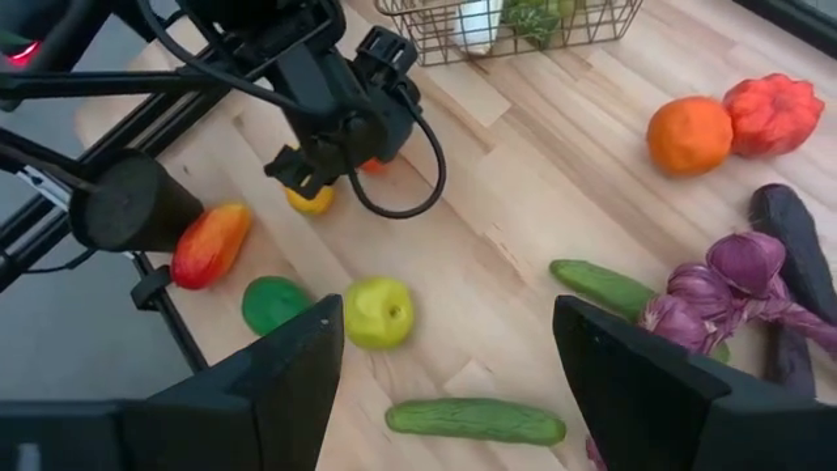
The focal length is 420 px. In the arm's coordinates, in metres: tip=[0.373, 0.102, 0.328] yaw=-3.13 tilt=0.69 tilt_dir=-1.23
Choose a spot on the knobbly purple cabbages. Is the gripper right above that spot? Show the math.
Knobbly purple cabbages: at (726, 288)
Where the gripper would land: (514, 350)
Offset right in the picture ≈ 0.174 m
Offset up in the picture ≈ 0.045 m
Picture right, in the arm's axes = (cos(yaw), sin(yaw)) = (cos(-3.13), sin(-3.13)) = (-1.000, -0.012)
Picture up, in the arm's axes = (-sin(yaw), cos(yaw)) = (0.012, -1.000)
Move = offset right · picture right + offset up · picture up = 0.174 · (-1.000, -0.012) + 0.045 · (0.012, -1.000) = (-0.173, -0.047) m
New position = tip + move = (0.373, 0.102) + (-0.173, -0.047) = (0.200, 0.055) m
Distance to move = √((-0.173)² + (-0.047)²) = 0.179 m
Lined up (within 0.02 m)? 0.179 ≥ 0.02, so no
